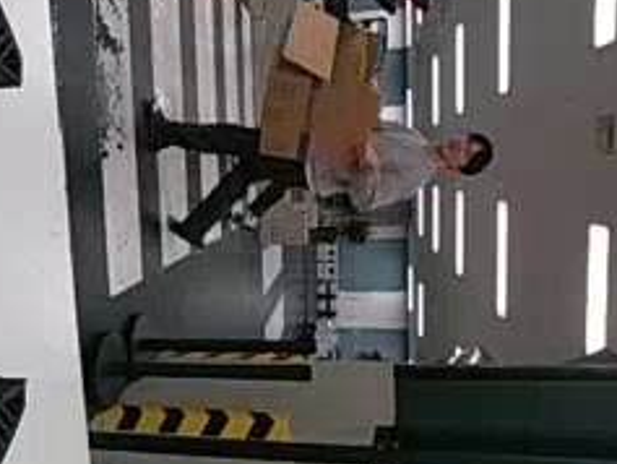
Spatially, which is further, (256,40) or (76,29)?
(256,40)

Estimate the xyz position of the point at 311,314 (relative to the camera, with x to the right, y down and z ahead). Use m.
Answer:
(0.012, 1.812, 12.642)

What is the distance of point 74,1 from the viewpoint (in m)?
2.125

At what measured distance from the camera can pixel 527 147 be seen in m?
5.529

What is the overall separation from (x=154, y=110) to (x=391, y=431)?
2181 mm

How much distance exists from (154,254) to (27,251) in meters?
2.567

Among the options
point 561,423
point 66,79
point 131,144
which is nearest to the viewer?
point 561,423

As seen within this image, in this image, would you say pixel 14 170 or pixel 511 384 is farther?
pixel 511 384

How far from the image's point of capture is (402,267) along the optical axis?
41.263 ft

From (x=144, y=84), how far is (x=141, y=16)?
0.347 meters

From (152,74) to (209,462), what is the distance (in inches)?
78.99

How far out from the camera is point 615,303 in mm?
3793

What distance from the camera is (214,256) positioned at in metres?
4.402

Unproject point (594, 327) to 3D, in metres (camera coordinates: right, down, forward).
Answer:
(1.892, 0.637, 4.072)

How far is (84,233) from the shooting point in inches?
86.04

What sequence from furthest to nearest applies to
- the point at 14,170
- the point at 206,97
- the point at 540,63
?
the point at 540,63 → the point at 206,97 → the point at 14,170

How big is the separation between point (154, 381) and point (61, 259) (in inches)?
91.51

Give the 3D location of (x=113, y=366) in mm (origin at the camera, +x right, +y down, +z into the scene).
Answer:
(-828, 570, 2307)

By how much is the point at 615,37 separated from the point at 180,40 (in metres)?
2.713

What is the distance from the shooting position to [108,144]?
7.965 feet

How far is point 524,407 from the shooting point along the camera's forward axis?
1.530m

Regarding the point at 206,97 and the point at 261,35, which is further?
the point at 261,35

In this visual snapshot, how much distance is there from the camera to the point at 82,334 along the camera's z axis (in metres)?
2.157
